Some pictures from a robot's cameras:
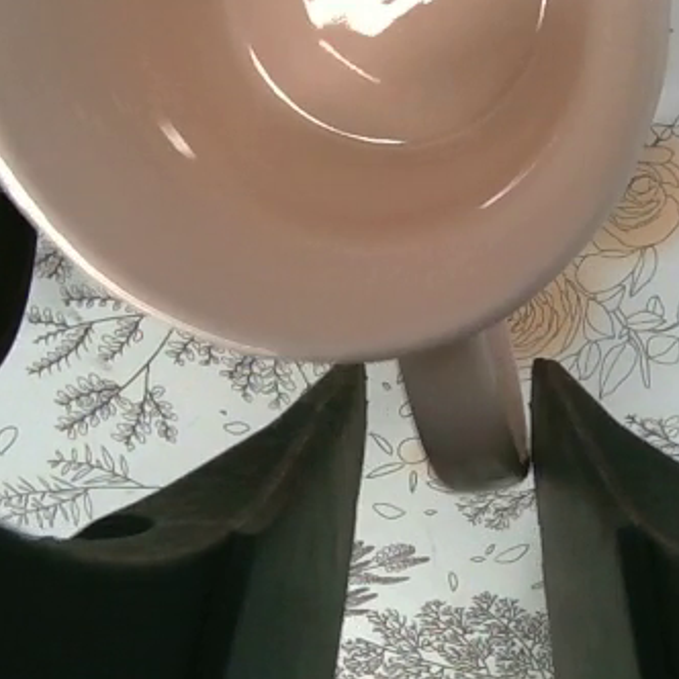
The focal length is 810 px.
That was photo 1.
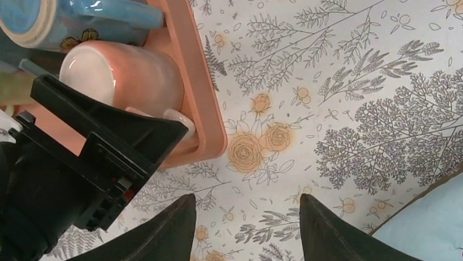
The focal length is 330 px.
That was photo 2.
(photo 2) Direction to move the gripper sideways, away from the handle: right.
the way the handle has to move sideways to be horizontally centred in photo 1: left.
